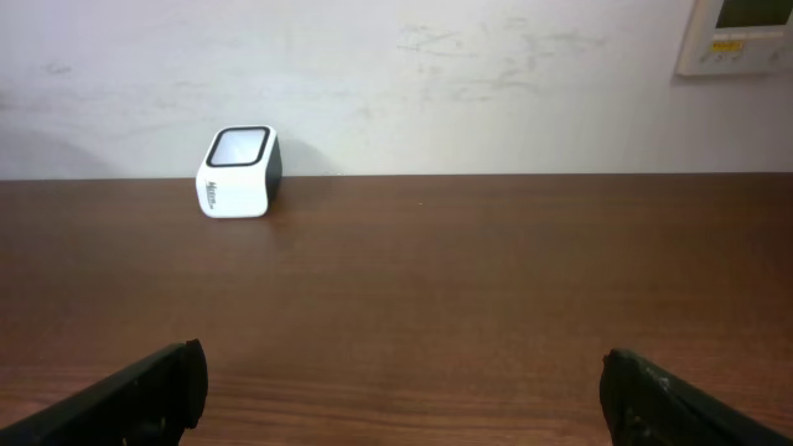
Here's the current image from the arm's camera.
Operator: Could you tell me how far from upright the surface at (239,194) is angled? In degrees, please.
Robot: 4
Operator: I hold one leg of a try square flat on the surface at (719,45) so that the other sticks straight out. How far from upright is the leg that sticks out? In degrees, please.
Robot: 89
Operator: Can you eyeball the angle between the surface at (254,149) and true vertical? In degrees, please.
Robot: 71
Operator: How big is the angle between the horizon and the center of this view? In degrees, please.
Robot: 30
